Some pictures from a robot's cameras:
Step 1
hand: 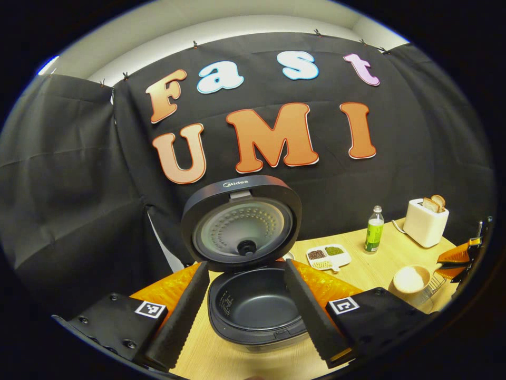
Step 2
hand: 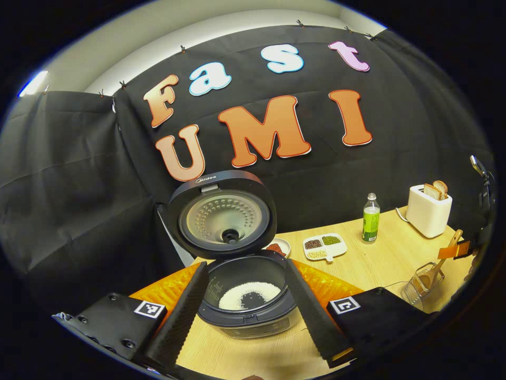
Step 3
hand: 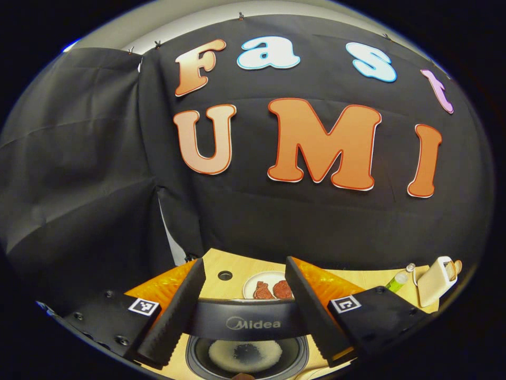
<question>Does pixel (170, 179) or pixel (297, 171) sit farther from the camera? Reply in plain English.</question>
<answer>The farther one is pixel (170, 179).</answer>
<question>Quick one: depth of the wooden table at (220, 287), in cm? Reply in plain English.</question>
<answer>Roughly 48.4 centimetres from the viewpoint.</answer>
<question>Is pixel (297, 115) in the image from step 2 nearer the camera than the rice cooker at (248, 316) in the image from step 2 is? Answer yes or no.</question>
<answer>No.</answer>
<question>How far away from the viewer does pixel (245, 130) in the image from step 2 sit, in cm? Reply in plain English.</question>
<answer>69.8 centimetres, roughly.</answer>
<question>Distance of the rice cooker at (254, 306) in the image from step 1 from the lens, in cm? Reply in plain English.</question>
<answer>About 33.0 centimetres from the camera.</answer>
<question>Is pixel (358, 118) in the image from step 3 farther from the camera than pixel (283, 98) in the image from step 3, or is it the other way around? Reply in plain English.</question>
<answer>I'd go with pixel (283, 98) in the image from step 3.</answer>
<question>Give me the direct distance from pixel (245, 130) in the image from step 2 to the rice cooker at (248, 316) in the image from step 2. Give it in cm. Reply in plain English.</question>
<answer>Somewhere around 72.8 centimetres.</answer>
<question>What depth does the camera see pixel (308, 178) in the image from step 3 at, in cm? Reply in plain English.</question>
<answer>It's roughly 51.7 centimetres from the lens.</answer>
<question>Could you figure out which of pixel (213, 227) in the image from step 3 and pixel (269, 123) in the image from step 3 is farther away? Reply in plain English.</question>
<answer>Pixel (213, 227) in the image from step 3 is the more distant one.</answer>
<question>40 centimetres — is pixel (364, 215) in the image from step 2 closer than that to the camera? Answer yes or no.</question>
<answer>No.</answer>
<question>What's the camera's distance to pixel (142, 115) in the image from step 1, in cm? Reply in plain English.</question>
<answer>Approximately 74.3 centimetres.</answer>
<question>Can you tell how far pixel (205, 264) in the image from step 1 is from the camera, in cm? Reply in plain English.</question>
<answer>Roughly 13.3 centimetres.</answer>
